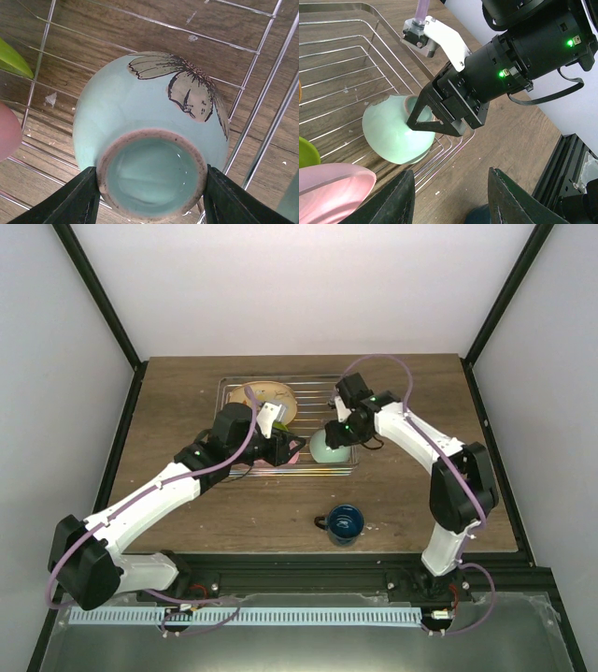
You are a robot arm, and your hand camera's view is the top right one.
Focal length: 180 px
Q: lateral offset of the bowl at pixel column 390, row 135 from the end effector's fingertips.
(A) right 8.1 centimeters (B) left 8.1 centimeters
B
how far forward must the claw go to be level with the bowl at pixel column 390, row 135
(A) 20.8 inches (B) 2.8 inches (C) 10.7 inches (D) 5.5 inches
D
